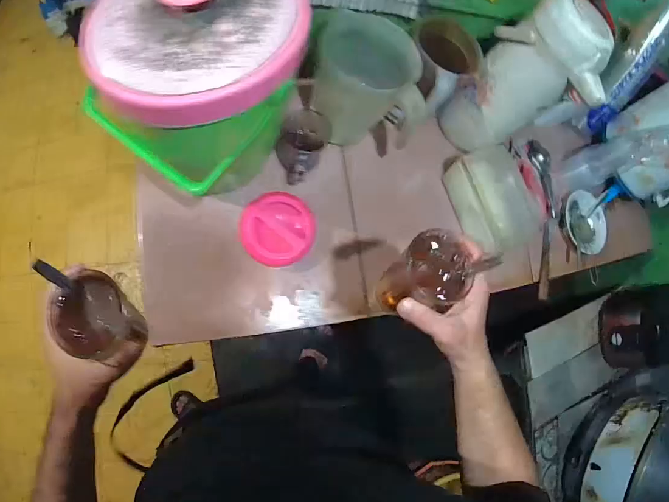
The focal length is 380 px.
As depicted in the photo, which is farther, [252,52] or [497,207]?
[497,207]

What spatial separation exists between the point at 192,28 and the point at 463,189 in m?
0.549

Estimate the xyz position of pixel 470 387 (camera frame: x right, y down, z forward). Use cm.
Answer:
(15.3, 15.2, 38.1)

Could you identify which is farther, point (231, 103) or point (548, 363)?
point (548, 363)

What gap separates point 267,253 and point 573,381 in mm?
1028

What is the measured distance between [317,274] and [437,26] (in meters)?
0.499

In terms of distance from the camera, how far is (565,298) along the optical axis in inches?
56.76

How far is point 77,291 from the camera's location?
0.891 feet

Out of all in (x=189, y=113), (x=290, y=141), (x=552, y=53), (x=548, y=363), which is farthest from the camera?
(x=548, y=363)

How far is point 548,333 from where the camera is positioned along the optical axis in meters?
0.988

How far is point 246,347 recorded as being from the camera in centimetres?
128.8

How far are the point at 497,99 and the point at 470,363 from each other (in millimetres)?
476

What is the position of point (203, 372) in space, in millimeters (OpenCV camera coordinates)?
(-486, 458, 1305)

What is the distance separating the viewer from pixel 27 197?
127.1 cm

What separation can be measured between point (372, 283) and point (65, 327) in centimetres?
52.0

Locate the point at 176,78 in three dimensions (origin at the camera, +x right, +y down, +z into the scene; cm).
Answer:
(-14.8, -16.2, 30.5)

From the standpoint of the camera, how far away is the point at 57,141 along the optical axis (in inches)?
52.74

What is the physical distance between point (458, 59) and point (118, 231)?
134.4 cm

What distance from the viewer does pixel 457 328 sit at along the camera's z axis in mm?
365

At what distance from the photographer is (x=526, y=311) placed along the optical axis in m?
1.574

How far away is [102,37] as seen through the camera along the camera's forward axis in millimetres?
294

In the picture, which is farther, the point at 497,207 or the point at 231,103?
the point at 497,207

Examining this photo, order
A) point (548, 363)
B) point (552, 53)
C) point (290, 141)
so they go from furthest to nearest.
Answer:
1. point (548, 363)
2. point (290, 141)
3. point (552, 53)
